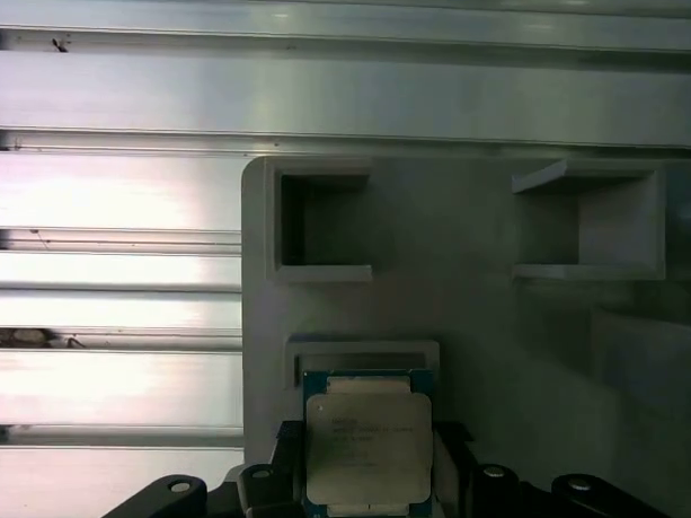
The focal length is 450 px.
Find the depth of the surface at (685, 132). Round it. approx. 19 cm
Distance of the surface at (652, 432) from the lens? Round it. approx. 18 cm
Distance between the surface at (596, 440) and the surface at (685, 132) please
Round it. approx. 13 cm
How far from the camera would you say the surface at (91, 189) is? Round it. approx. 18 cm
